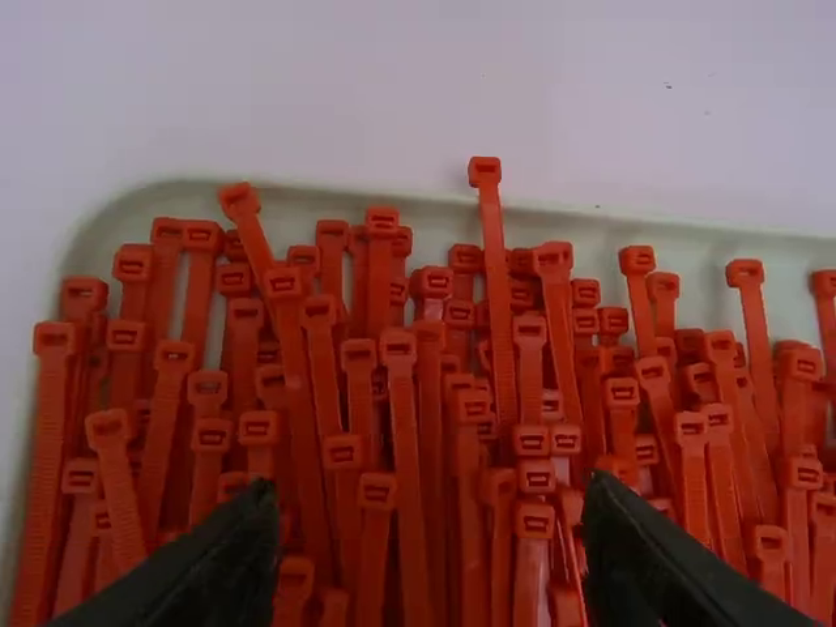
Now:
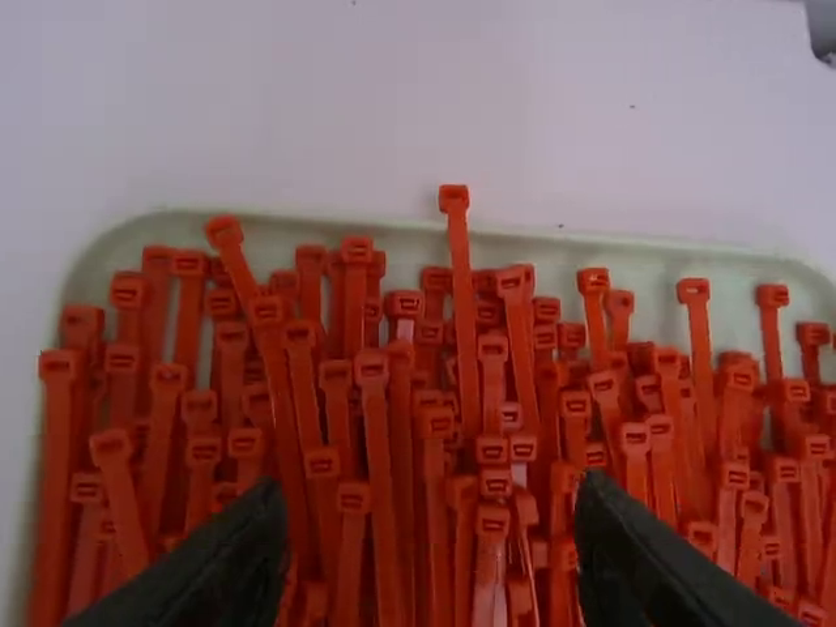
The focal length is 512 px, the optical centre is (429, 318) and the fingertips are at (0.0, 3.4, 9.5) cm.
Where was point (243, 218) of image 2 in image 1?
[261, 187]
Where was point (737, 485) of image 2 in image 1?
[807, 484]
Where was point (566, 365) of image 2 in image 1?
[609, 350]
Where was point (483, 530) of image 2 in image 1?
[525, 530]
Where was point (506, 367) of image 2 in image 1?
[544, 352]
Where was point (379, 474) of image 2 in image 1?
[406, 465]
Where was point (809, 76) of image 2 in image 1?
out of view
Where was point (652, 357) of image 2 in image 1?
[704, 342]
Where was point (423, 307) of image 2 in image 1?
[452, 287]
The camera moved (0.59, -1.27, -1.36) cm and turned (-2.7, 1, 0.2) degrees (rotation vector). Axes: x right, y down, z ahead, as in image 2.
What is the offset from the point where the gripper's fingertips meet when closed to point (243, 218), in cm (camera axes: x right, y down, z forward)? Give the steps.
Match in image 1: (261, 187)
Lens distortion: small
Without the rotation = (261, 187) rotated by (2.7, -1, -0.2) degrees = (248, 161)
Parallax in y = 161 − 218 = -57 px
Pixels from centre = 161 − 318 = -157 px
Depth = (focal length × move down − pixels from centre × move ahead) ÷ parallax = (512 × (-1.27) − (-157) × (-1.36)) ÷ (-57) = (-650.24 − 213.52) ÷ (-57) = -863.76 ÷ (-57) = 15.2 cm
Right of the camera = (x − centre x) × depth ÷ focal length = (243 − 429) × 15.2 ÷ 512 = -5.5 cm
Down from the camera = (y − centre y) × depth ÷ focal length = (218 − 318) × 15.2 ÷ 512 = -3.0 cm
From the fingertips = (right, down, depth) − fingertips = (-5.5, -3.0, 15.2) − (0.0, 3.4, 9.5) = (-5.5, -6.4, 5.7) cm
Would the fingertips close on that exact spot? no
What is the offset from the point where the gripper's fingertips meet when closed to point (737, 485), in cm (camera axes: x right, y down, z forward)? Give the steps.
Match in image 1: (807, 484)
Lens distortion: small
Without the rotation = (807, 484) rotated by (2.7, -1, -0.2) degrees = (789, 455)
Parallax in x = 789 − 737 = 52 px
Pixels from centre = 789 − 429 = 360 px
Depth = (focal length × move right − pixels from centre × move ahead) ÷ parallax = (512 × 0.59 − 360 × (-1.36)) ÷ 52 = (302.08 − (-489.6)) ÷ 52 = 791.68 ÷ 52 = 15.2 cm
Right of the camera ≈ 9.3 cm
Down from the camera ≈ 5.0 cm
From the fingertips = (right, down, depth) − fingertips = (9.3, 5.0, 15.2) − (0.0, 3.4, 9.5) = (9.3, 1.6, 5.7) cm
Would the fingertips close on that exact spot? no
